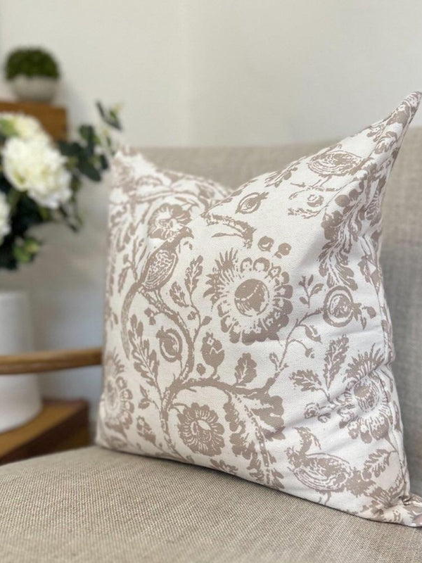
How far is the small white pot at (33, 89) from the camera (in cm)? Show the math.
Edge pixels: (8, 84), (58, 87)
Actual span ~ 11.2 cm
Apparent span = sqrt((58 - 8)**2 + (87 - 84)**2) = 50 px
Focal length ~ 560 px
Distance = focal length * actual span / apparent span = 560 * 11.2 / 50 = 125.4 cm
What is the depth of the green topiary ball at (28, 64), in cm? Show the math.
Edge pixels: (3, 66), (59, 64)
Actual span ~ 12.2 cm
Apparent span = sqrt((59 - 3)**2 + (66 - 64)**2) = 56 px
Distance = focal length * actual span / apparent span = 560 * 12.2 / 56 = 122.0 cm
